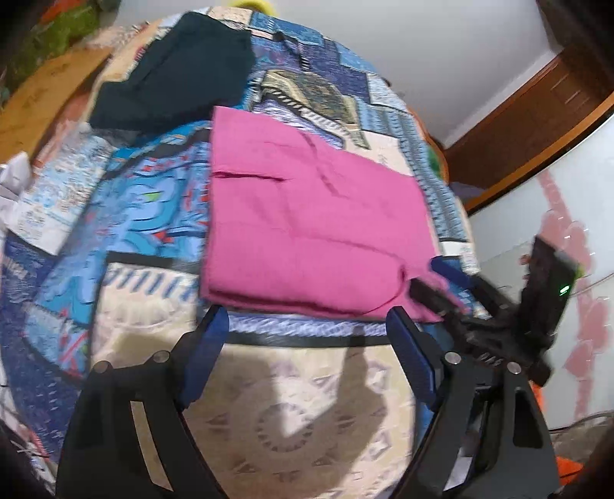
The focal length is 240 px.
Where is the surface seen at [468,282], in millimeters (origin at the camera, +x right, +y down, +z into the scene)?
(173, 38, 211)

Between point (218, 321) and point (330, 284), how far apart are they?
6.7 cm

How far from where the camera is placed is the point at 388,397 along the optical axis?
0.127 m

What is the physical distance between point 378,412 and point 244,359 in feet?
0.302

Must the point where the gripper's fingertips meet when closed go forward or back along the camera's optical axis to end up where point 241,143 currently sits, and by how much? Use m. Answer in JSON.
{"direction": "forward", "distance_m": 0.030}

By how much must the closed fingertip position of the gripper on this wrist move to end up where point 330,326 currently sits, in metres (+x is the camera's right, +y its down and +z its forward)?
(0.014, 0.013, 0.005)

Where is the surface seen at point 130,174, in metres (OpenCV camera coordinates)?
(-0.166, -0.068, 0.166)

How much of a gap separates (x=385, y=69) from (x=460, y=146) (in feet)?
3.821

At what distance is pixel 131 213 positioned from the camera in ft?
0.435

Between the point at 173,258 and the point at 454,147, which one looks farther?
the point at 454,147

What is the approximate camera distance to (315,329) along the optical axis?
131mm

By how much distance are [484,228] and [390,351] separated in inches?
57.75

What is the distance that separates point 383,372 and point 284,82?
0.422 meters

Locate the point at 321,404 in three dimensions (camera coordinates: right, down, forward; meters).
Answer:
(0.007, 0.088, 0.111)

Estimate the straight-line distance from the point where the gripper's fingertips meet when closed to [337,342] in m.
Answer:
0.028

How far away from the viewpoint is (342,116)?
1.412 ft

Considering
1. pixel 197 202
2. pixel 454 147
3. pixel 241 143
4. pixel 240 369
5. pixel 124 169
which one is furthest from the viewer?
pixel 454 147

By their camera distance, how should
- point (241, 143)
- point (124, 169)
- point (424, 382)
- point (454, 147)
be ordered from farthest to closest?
point (454, 147) → point (124, 169) → point (241, 143) → point (424, 382)

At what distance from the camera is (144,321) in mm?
98

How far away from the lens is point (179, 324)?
0.104 metres

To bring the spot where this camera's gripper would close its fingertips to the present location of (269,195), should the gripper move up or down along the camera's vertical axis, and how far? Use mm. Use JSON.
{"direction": "up", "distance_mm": 68}

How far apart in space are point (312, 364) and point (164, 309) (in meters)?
0.086

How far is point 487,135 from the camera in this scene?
1.558m

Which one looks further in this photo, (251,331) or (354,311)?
(354,311)

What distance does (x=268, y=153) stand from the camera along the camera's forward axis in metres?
0.168

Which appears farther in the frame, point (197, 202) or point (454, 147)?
point (454, 147)

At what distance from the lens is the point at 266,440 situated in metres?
0.092
